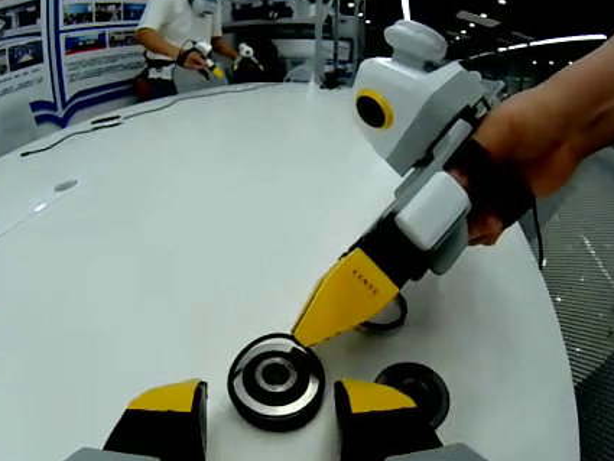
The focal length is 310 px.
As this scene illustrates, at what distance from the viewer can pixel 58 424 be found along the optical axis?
96mm

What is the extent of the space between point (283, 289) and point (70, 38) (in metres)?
2.42

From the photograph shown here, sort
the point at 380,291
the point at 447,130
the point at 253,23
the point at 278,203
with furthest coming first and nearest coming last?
1. the point at 253,23
2. the point at 278,203
3. the point at 447,130
4. the point at 380,291

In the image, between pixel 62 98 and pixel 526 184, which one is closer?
pixel 526 184

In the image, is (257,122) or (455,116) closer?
(455,116)

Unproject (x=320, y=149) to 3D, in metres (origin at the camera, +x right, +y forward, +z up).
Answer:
(0.023, 0.493, 0.133)

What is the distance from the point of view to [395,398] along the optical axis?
0.292 feet

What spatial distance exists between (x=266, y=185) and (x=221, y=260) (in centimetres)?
14.9

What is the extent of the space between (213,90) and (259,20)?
1240 millimetres

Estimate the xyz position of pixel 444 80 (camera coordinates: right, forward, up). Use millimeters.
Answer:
(76, 139, 80)

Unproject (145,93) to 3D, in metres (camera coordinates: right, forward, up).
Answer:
(-1.292, 2.080, 1.156)

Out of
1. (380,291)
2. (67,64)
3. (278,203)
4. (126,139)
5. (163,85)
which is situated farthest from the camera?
(67,64)

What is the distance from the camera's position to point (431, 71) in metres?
0.15

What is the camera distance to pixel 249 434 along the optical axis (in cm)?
12.0

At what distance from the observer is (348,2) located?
2.74 metres

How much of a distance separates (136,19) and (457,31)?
4.95 metres

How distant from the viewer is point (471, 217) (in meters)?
0.16

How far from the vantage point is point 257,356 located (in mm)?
140

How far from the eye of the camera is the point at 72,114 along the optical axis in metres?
1.64

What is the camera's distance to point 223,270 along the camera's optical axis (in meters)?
0.22

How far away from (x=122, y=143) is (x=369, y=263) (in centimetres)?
59.0

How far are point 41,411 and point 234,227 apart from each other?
0.719ft

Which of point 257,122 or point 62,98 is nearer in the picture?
point 257,122
